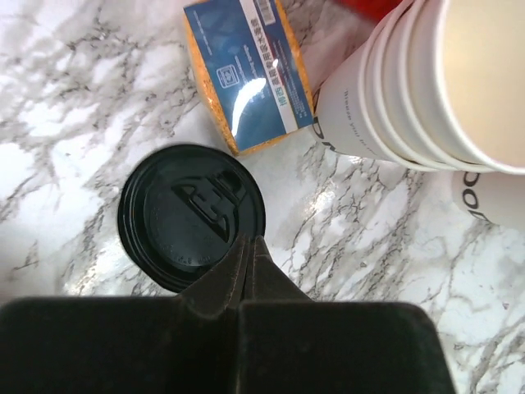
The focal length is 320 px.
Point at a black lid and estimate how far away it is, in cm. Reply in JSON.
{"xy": [190, 197], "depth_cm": 21.6}
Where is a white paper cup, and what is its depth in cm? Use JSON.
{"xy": [493, 196], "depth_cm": 26.2}
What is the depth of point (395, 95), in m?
0.133
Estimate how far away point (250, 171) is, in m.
0.262
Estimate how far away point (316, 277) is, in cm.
28.6
